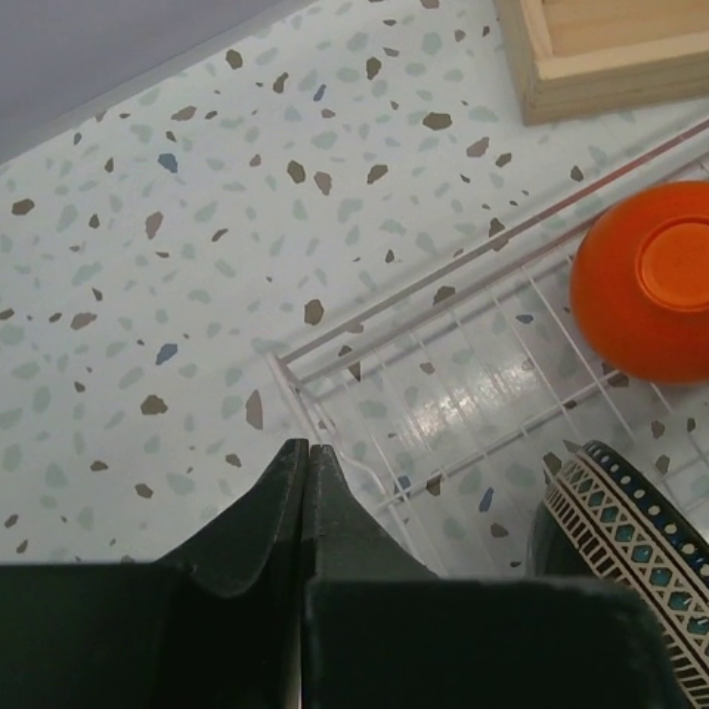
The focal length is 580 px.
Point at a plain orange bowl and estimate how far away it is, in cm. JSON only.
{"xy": [689, 269], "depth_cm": 27.1}
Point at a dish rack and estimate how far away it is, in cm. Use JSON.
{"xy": [452, 395], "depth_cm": 38.4}
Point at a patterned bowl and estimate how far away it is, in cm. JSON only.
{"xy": [606, 525], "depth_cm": 20.2}
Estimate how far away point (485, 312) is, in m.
0.39
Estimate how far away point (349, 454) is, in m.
0.38
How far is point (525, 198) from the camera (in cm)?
41.0
